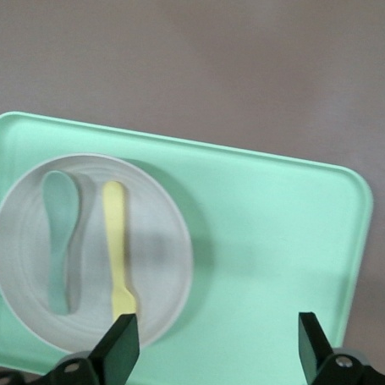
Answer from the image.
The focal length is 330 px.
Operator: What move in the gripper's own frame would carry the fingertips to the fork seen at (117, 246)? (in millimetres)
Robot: Shift 109 mm to the left, 1 mm up and 161 mm forward.
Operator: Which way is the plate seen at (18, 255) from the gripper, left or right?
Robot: Should be left.
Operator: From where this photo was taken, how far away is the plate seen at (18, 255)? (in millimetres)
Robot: Roughly 331 mm from the viewpoint.
